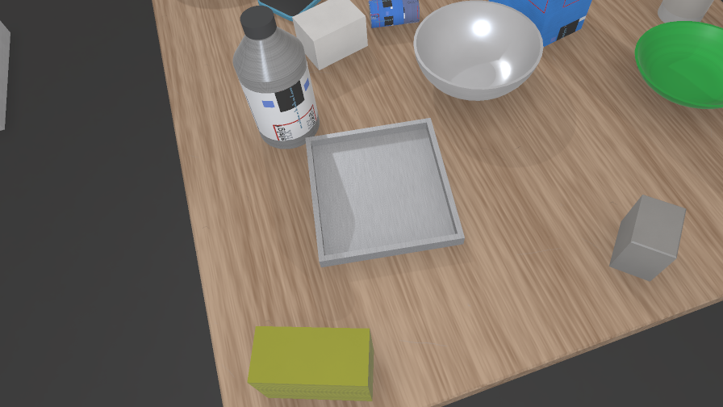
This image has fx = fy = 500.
Could you estimate how far the bowl at (683, 63) is from the camera?
(a) 3.7 inches (b) 12.3 inches (c) 22.3 inches (d) 6.7 inches
Answer: (c) 22.3 inches
The surface at (719, 341) and the tray at (380, 193): which is further from the camera?
(a) the surface at (719, 341) (b) the tray at (380, 193)
Answer: (a) the surface at (719, 341)
How far into the scene is the surface at (144, 36), counting from the camera?
(a) 78.9 inches (b) 41.5 inches
Answer: (a) 78.9 inches
Is the block at (331, 31) at less than 30 inches from the camera?
(a) Yes (b) No
Answer: (a) Yes
Is the surface at (142, 11) less than 110 inches away from where the picture was taken?
(a) Yes (b) No
Answer: (a) Yes
